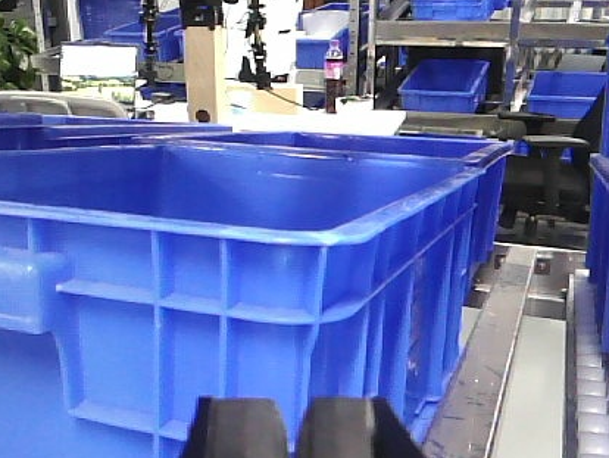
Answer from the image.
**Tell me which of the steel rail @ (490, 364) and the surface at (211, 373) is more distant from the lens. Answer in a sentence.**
Ranking the steel rail @ (490, 364) and the surface at (211, 373) by depth, the farther comes out as the steel rail @ (490, 364).

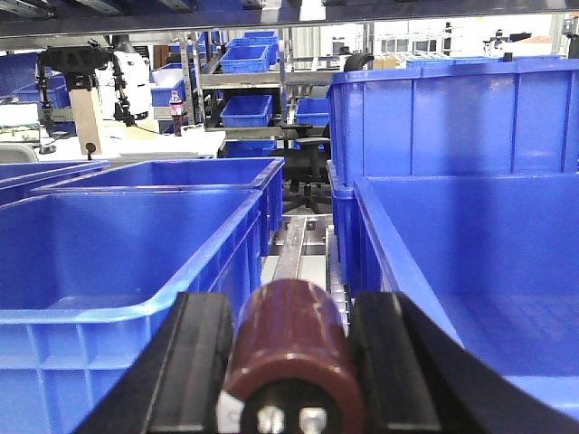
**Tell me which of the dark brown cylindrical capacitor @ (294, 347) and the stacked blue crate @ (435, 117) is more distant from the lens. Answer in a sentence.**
Ranking the dark brown cylindrical capacitor @ (294, 347) and the stacked blue crate @ (435, 117) by depth, the farther comes out as the stacked blue crate.

